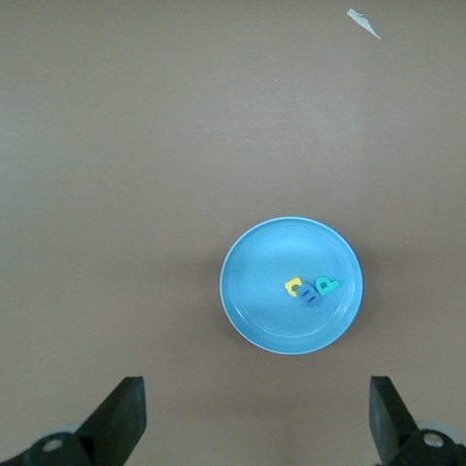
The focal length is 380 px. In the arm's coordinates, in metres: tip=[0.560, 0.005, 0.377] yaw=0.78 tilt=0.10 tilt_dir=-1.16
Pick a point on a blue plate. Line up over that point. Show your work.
Blue plate: pixel (285, 248)
Spot straight below the gripper: (285, 235)
Error right in the picture ≈ -0.001 m
Error up in the picture ≈ -0.018 m
Picture right, in the arm's axes = (cos(yaw), sin(yaw)) = (cos(0.78), sin(0.78)) = (0.711, 0.703)
Picture up, in the arm's axes = (-sin(yaw), cos(yaw)) = (-0.703, 0.711)
Move = error right * picture right + error up * picture up = -0.001 * (0.711, 0.703) + (-0.018) * (-0.703, 0.711) = (0.012, -0.014) m
Target = tip + move = (0.560, 0.005) + (0.012, -0.014) = (0.572, -0.009) m
Length of the move = sqrt(0.012^2 + (-0.014)^2) = 0.018 m
Lined up already (within 0.02 m)? 0.018 < 0.02, so yes
